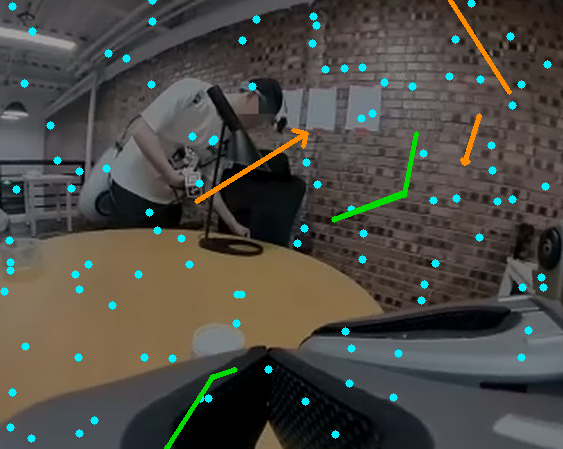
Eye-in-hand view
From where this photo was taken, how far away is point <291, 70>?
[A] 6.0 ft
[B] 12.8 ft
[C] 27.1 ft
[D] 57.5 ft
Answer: [A] 6.0 ft
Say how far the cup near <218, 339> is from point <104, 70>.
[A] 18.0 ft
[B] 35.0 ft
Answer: [A] 18.0 ft
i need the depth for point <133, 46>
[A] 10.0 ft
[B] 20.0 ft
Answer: [A] 10.0 ft
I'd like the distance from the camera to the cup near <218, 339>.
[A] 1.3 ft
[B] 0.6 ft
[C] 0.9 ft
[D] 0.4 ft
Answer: [C] 0.9 ft
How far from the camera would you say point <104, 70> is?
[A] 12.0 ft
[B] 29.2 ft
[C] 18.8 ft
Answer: [A] 12.0 ft
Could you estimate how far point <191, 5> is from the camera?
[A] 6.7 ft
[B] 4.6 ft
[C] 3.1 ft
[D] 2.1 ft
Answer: [A] 6.7 ft
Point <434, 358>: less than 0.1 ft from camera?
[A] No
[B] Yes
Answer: [A] No
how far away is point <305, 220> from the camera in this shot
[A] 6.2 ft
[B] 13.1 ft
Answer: [A] 6.2 ft
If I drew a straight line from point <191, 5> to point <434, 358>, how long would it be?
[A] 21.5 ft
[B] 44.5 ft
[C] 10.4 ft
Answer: [C] 10.4 ft
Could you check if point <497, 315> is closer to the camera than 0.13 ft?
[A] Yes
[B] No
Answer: [B] No
